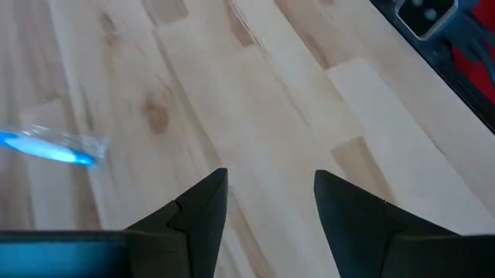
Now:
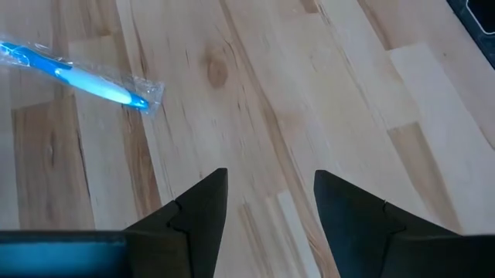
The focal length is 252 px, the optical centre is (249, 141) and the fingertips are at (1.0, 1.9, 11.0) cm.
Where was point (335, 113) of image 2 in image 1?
[276, 141]
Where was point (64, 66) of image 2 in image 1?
[12, 135]
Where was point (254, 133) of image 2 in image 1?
[196, 173]
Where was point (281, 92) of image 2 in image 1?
[221, 129]
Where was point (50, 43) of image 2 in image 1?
[4, 116]
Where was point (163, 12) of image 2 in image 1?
[107, 69]
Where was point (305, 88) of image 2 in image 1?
[245, 121]
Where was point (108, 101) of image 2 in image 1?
[56, 162]
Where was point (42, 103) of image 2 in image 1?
out of view
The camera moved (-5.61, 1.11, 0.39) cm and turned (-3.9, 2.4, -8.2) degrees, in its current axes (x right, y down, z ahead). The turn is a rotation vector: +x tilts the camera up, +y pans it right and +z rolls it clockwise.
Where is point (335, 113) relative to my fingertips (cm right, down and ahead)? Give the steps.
In image 1: (276, 141)
Lens distortion: small
Without the rotation = (276, 141) rotated by (3.9, -2.4, 8.2) degrees = (266, 127)
Shift in x = 266 - 335 = -69 px
Pixels from centre = 266 - 249 = 17 px
Depth = (focal length * move right - pixels from centre * move ahead) / shift = (252 * (-5.61) - 17 * 0.39) / (-69) = (-1413.72 - 6.63) / (-69) = -1420.35 / (-69) = 20.6 cm
Right of the camera = (x - centre x) * depth / focal length = (335 - 249) * 20.6 / 252 = 7.0 cm
Down from the camera = (y - centre y) * depth / focal length = (113 - 141) * 20.6 / 252 = -2.3 cm
From the fingertips = (right, down, depth) - fingertips = (7.0, -2.3, 20.6) - (1.0, 1.9, 11.0) = (6.0, -4.2, 9.6) cm
Between the fingers? no
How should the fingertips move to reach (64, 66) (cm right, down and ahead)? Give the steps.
In image 1: (12, 135)
Lens distortion: small
Without the rotation = (12, 135) rotated by (3.9, -2.4, 8.2) degrees = (-6, 81)
Shift in x = -6 - 64 = -70 px
Pixels from centre = -6 - 249 = -255 px
Depth = (focal length * move right - pixels from centre * move ahead) / shift = (252 * (-5.61) - (-255) * 0.39) / (-70) = (-1413.72 - (-99.45)) / (-70) = -1314.27 / (-70) = 18.8 cm
Right of the camera ~ -14.0 cm
Down from the camera ~ -5.7 cm
From the fingertips = (right, down, depth) - fingertips = (-14.0, -5.7, 18.8) - (1.0, 1.9, 11.0) = (-15.0, -7.6, 7.8) cm
Between the fingers? no
